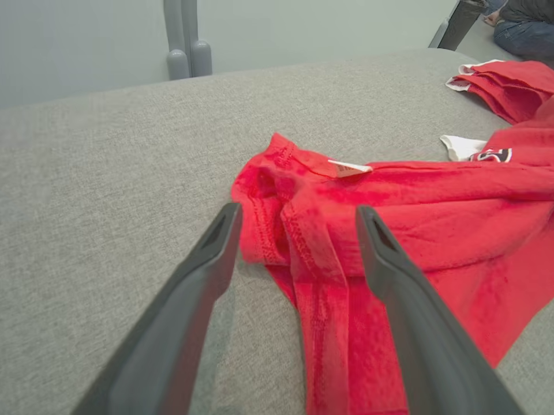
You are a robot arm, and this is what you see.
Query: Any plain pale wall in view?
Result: Yes
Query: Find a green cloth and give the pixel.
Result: Not visible
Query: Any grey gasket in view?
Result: No
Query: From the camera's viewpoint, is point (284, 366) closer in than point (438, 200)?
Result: Yes
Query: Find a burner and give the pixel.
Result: Not in frame
